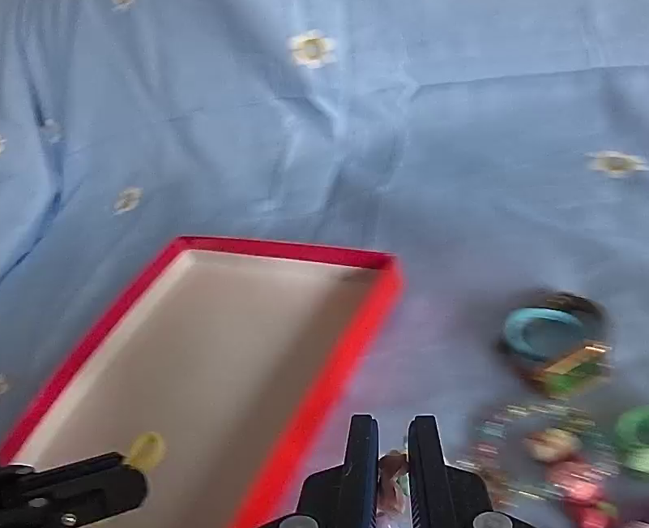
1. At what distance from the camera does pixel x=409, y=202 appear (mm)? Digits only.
381
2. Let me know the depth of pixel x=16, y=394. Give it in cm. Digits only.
42.6
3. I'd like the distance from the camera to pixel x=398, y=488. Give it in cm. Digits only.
10.8
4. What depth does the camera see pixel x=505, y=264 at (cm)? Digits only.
29.7
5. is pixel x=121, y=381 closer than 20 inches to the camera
yes
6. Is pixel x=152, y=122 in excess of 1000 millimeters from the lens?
no
